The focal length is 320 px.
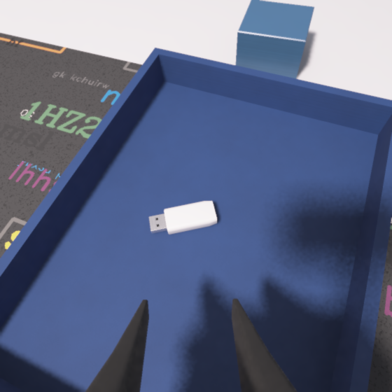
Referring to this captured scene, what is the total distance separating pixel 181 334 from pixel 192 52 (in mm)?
280

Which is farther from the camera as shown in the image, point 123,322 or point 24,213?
point 24,213

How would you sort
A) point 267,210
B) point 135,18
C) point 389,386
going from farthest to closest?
point 135,18
point 267,210
point 389,386

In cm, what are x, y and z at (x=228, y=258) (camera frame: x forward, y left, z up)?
(22.3, -2.3, -4.4)

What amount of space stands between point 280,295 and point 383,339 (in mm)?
65

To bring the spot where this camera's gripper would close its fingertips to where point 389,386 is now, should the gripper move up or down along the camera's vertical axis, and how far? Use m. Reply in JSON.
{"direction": "down", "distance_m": 0.059}

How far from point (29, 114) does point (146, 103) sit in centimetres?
11.6

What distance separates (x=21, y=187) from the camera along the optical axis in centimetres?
26.7

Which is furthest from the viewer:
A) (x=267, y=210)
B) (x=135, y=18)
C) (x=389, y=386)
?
(x=135, y=18)

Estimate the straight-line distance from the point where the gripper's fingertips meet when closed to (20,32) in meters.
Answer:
0.399

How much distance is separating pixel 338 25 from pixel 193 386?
1.230 ft

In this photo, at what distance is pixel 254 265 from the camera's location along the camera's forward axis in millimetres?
219

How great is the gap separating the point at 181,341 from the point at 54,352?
0.260 ft

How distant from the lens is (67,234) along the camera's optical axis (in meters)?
0.240

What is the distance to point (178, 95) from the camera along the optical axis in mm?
306

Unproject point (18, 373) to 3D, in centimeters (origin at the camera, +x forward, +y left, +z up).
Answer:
(19.5, 10.9, -10.8)

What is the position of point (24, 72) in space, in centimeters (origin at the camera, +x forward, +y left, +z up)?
(34.2, 18.4, 13.3)

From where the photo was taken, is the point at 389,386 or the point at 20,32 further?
the point at 20,32

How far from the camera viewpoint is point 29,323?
0.209 meters

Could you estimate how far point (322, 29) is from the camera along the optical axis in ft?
1.146

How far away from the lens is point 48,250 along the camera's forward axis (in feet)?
0.757

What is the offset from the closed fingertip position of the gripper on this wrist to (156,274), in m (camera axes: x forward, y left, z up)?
(0.076, 0.025, -0.004)

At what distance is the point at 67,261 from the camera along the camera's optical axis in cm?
22.9

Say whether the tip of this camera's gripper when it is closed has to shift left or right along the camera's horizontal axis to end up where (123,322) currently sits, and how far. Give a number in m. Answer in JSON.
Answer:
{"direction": "left", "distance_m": 0.045}

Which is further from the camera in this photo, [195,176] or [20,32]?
[20,32]

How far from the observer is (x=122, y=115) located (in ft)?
0.871

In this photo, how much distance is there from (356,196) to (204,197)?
0.379 ft
